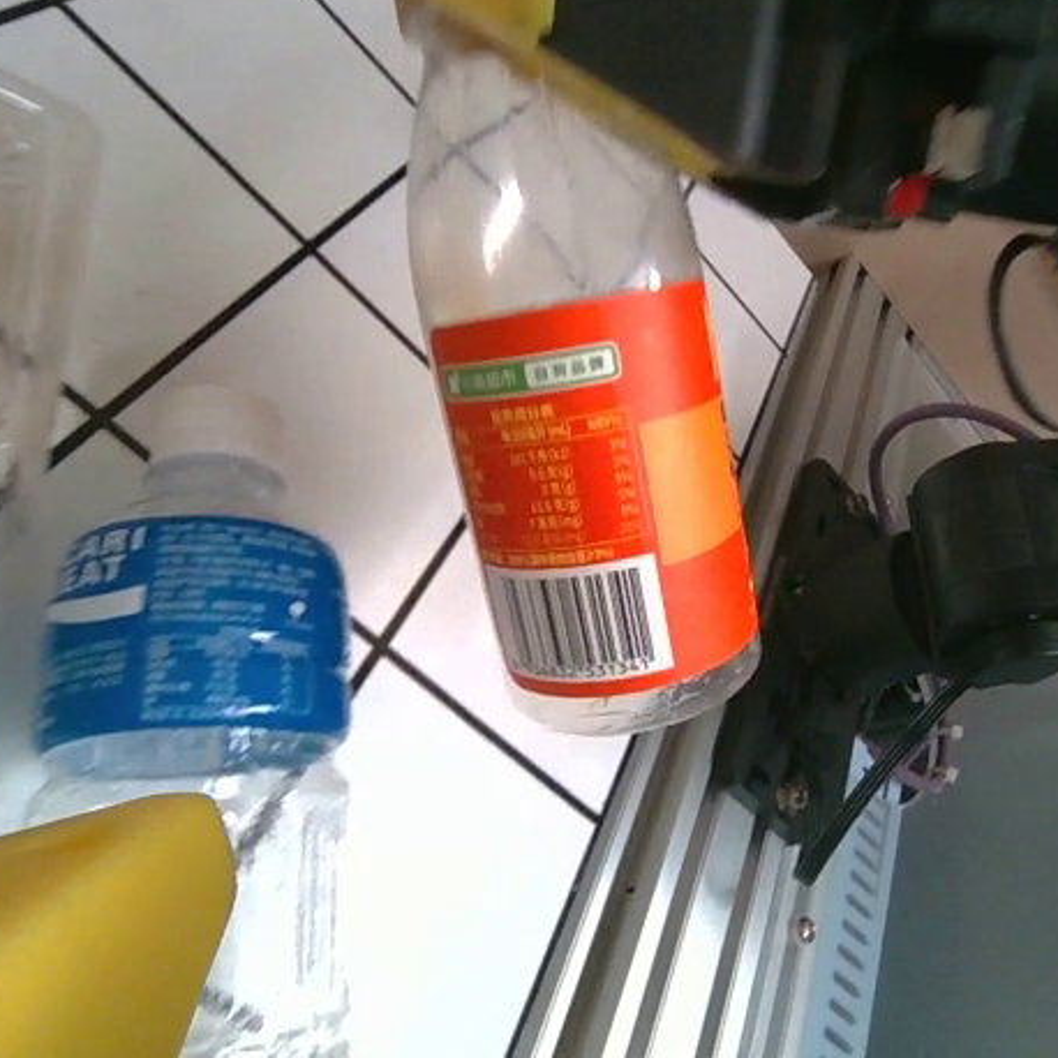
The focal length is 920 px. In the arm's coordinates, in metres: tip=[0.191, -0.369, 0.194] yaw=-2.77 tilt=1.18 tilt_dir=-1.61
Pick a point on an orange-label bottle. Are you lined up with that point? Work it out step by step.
Orange-label bottle: at (587, 400)
Where the gripper would land, going straight down: (109, 961)
Gap right in the image ≈ 0.010 m
Gap up in the image ≈ 0.082 m
Image right, in the arm's axes = (cos(yaw), sin(yaw)) = (cos(-2.77), sin(-2.77)) = (-0.932, -0.363)
Image up, in the arm's axes = (-sin(yaw), cos(yaw)) = (0.363, -0.932)
Move = gap right × image right + gap up × image up = 0.010 × (-0.932, -0.363) + 0.082 × (0.363, -0.932) = (0.020, -0.080) m
New position = tip + move = (0.191, -0.369) + (0.020, -0.080) = (0.211, -0.449) m
Length of the move = √(0.020² + (-0.080)²) = 0.082 m
Lined up (within 0.02 m)? 0.082 ≥ 0.02, so no
